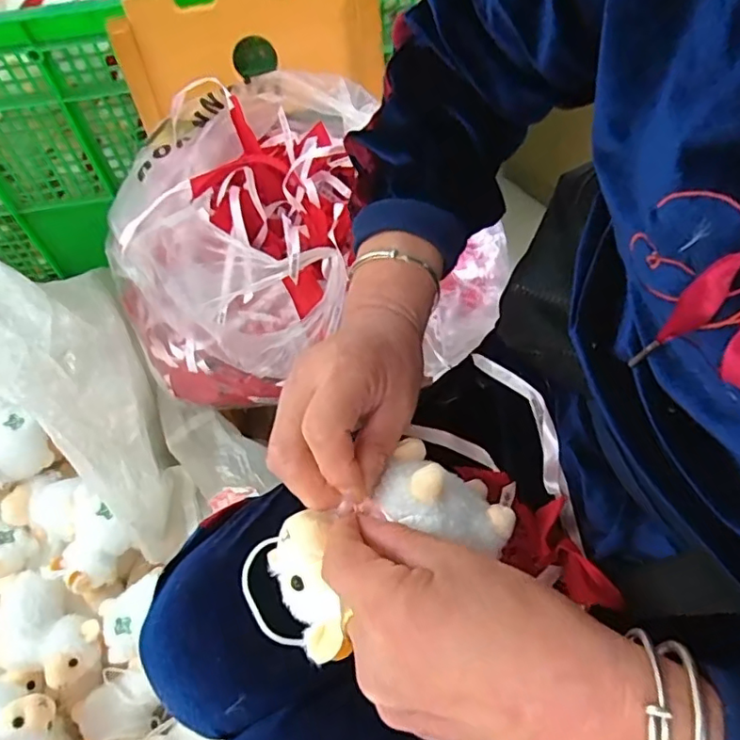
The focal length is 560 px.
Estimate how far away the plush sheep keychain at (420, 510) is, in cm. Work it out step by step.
Edge pixels: (299, 645), (508, 506)
True size: about 13.3 cm
Size in pixels = sqrt((508 - 299)^2 + (645 - 506)^2) = 251 px
Depth = focal length * true size / size in pixels = 560 * 13.3 / 251 = 29.7 cm
